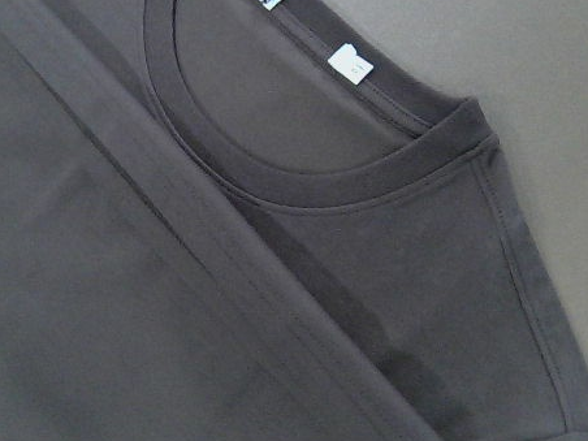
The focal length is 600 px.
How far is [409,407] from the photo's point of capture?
0.279 metres

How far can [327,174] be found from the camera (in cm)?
29.3

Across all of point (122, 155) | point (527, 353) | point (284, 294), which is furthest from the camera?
point (122, 155)

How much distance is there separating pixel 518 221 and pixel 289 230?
0.344 feet

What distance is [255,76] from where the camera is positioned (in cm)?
30.4

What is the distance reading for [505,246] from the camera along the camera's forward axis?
0.893ft

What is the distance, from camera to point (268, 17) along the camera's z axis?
303 millimetres

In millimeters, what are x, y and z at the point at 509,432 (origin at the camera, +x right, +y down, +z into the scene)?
(95, 93, 268)

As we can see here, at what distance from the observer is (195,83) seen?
311 mm

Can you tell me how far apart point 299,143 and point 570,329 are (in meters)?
0.148

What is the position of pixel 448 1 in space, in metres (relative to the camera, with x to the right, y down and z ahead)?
(0.072, -0.102, 0.286)

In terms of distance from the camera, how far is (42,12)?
0.335 meters

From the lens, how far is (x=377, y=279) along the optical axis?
0.285m

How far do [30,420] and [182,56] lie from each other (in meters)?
0.214

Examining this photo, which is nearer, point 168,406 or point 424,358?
point 424,358

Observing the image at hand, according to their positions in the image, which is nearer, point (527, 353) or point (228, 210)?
point (527, 353)

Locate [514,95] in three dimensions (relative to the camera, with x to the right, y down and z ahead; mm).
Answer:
(100, -57, 277)

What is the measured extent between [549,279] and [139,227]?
20.0 centimetres

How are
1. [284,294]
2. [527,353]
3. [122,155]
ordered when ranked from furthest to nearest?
[122,155]
[284,294]
[527,353]

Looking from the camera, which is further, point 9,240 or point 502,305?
point 9,240

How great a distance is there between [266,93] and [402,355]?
0.472ft

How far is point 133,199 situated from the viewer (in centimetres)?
31.6

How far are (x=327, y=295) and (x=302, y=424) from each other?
2.49 inches
